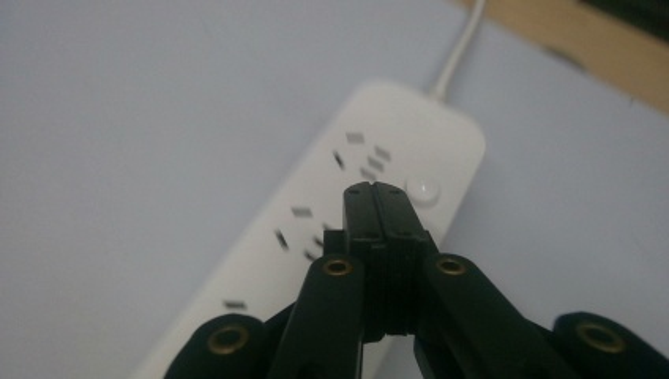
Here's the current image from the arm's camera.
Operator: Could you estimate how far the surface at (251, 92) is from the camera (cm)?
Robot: It's 20.1 cm away.
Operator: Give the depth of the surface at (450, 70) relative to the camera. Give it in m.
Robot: Maybe 0.194 m.
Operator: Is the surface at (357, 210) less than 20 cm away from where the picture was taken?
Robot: yes
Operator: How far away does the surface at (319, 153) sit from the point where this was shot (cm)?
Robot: Somewhere near 14.8 cm.
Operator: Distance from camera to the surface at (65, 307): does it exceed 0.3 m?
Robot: no
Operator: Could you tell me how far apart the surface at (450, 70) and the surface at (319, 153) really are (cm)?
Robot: That's roughly 10.0 cm.
